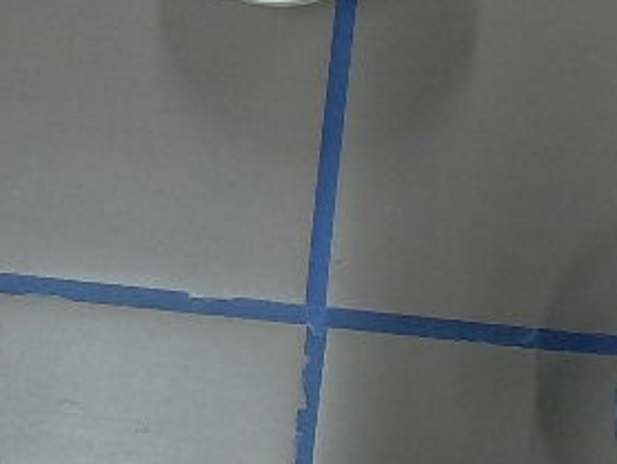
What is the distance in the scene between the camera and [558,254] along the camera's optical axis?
0.503 metres

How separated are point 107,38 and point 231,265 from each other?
12.5cm

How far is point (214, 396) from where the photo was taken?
0.501 metres

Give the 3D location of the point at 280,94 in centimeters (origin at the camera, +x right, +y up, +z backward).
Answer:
(-1.3, 6.6, -50.8)

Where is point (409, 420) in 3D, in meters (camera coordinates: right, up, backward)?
(0.050, -0.093, -0.499)

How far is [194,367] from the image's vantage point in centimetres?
50.2

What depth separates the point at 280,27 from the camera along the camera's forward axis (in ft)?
1.671

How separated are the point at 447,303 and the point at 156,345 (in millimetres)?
144

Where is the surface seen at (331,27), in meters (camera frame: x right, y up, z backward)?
(0.011, 0.098, -0.509)

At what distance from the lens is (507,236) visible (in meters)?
0.504

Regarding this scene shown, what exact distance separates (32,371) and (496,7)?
0.287 metres

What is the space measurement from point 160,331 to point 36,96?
12.9cm

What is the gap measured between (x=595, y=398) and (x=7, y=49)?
1.094 ft

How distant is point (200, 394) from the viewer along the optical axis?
501 millimetres

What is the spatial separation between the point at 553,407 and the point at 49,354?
24.9cm

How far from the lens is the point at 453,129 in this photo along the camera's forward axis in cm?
50.6

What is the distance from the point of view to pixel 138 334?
50.3 centimetres

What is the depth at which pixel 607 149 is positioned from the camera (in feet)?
1.657
